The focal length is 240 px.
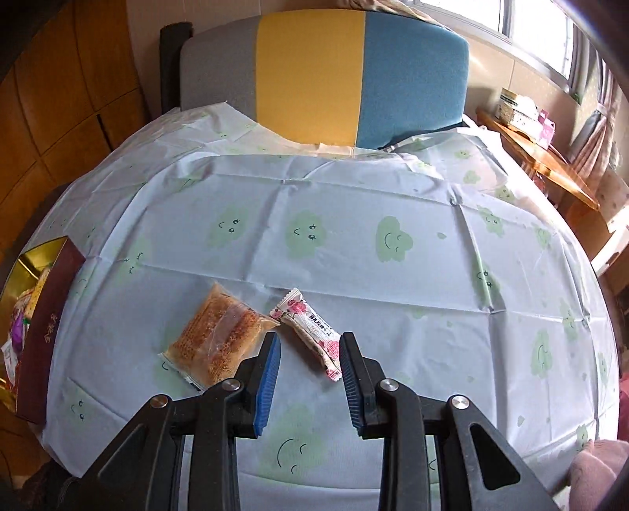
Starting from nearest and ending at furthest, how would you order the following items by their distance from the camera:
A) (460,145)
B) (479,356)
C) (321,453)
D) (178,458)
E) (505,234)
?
(178,458) → (321,453) → (479,356) → (505,234) → (460,145)

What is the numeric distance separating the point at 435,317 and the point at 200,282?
0.236 metres

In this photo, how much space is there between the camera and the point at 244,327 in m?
0.182

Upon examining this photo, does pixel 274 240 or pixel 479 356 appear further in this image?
pixel 274 240

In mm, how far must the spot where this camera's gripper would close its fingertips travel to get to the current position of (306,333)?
61

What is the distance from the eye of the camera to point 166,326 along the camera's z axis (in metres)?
0.200

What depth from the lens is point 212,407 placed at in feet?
0.210

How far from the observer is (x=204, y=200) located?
0.991ft

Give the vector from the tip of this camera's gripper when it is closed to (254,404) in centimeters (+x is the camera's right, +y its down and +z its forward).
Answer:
(-1.9, 0.6, -5.9)

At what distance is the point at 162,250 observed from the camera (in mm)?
254

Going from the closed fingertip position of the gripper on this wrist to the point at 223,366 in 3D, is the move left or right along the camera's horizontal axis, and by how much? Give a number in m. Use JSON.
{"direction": "left", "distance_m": 0.066}

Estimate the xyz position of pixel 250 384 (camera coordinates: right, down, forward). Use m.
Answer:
(-0.021, 0.039, 0.078)

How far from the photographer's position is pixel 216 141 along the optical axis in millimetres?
494

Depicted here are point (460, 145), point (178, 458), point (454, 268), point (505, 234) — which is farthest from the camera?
point (460, 145)

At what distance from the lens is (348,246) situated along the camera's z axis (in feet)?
0.843

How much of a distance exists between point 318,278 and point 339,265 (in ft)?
0.087

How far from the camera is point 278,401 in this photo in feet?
0.555

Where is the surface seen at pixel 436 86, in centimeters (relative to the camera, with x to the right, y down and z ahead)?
(42.8, -63.3, 54.0)

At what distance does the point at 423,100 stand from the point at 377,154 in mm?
277

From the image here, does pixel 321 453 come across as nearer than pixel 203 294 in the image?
Yes

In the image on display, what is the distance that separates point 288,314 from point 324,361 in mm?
51

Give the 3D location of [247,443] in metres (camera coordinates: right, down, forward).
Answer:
(-0.047, 0.129, 0.147)

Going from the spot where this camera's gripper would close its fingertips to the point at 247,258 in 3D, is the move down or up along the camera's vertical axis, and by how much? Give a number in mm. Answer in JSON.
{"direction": "up", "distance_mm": 53}

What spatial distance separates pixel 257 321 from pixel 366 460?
0.141 m

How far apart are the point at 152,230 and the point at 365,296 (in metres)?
0.278

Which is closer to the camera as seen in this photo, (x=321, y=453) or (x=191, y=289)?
(x=321, y=453)

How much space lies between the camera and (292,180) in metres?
0.321
